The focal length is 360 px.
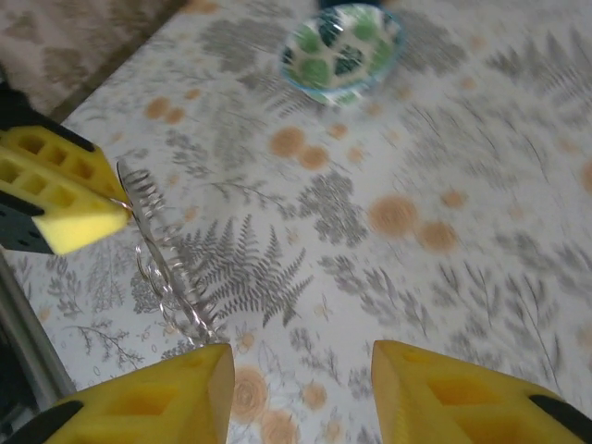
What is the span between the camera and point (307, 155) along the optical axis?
378 mm

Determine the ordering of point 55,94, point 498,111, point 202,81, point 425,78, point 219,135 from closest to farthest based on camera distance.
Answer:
point 498,111 → point 425,78 → point 219,135 → point 202,81 → point 55,94

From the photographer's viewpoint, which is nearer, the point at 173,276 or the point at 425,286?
the point at 425,286

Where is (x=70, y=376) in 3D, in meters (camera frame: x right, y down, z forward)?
(-0.221, 0.149, 0.346)

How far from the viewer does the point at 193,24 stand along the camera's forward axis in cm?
56.1

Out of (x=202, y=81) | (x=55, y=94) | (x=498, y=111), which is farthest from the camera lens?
(x=55, y=94)

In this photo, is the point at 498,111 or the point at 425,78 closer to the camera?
the point at 498,111

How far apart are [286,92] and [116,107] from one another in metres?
0.268

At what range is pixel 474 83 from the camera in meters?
0.357

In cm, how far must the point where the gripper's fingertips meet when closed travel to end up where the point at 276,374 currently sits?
21.7

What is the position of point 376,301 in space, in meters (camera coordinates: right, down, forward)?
(0.063, 0.064, 0.293)

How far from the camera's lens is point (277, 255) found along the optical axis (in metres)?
0.338

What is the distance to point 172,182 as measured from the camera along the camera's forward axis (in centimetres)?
42.1

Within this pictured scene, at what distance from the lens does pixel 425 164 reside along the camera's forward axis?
0.334 m

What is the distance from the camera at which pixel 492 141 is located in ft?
1.062

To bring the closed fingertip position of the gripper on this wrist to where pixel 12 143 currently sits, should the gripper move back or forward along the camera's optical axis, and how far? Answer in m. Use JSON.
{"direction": "forward", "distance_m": 0.071}

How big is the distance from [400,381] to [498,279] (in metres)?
0.242

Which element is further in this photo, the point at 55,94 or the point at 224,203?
the point at 55,94

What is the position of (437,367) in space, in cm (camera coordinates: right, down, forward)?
(2.8, 3.0, 7.3)

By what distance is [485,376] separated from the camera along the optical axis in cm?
7.0

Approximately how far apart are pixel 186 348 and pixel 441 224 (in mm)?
249

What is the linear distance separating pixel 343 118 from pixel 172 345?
28.3cm

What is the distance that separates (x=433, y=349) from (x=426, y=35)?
33.8 centimetres

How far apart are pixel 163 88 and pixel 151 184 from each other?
166 millimetres

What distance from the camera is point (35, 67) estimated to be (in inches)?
21.91

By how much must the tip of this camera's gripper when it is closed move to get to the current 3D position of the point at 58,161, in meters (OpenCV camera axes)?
(-0.121, -0.066, 0.084)

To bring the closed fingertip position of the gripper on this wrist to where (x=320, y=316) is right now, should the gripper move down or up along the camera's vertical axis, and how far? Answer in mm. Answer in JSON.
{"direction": "down", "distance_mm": 43}
